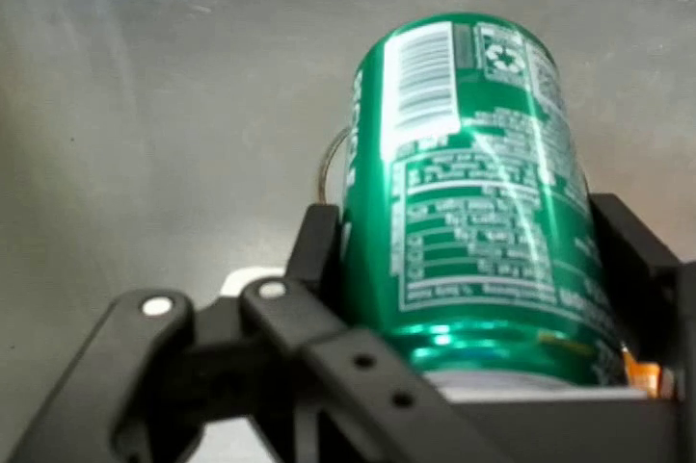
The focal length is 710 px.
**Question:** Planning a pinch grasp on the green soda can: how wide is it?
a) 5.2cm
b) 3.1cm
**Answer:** a)

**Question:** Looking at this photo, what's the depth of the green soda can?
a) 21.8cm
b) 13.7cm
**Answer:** b)

